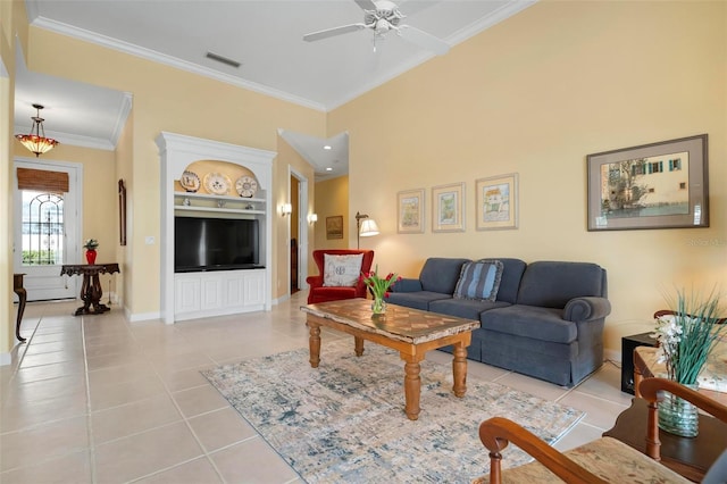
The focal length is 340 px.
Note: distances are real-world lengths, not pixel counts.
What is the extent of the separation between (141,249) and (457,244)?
444 centimetres

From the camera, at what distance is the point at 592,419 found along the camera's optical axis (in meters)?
2.12

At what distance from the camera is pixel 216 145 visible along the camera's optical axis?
5188 millimetres

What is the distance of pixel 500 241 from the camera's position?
4.04m

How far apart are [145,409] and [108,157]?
6892 mm

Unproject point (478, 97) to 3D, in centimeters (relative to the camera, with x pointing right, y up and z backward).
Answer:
(144, 181, -425)

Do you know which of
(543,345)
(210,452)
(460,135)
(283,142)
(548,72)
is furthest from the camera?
(283,142)

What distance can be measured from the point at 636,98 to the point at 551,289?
6.10 ft

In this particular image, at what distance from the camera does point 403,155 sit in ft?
17.2

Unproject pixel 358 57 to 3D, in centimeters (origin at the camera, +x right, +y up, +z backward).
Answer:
(-7, 269, -497)

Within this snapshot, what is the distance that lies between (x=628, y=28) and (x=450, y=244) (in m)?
2.75

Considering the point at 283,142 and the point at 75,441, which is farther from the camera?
the point at 283,142

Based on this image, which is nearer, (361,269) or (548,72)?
(548,72)

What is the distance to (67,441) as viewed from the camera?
6.24 feet

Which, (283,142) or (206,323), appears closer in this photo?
(206,323)

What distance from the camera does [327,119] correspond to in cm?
679

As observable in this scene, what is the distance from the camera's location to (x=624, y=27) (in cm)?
309

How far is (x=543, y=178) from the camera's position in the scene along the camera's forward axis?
3.66 metres

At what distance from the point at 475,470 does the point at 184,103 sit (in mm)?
5811

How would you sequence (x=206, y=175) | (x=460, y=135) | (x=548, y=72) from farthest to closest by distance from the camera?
(x=206, y=175) → (x=460, y=135) → (x=548, y=72)

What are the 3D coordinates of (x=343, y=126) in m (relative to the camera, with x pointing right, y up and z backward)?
(-0.37, 2.16, -6.38)

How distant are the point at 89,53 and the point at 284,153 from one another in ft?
10.0

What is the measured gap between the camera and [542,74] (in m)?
3.66
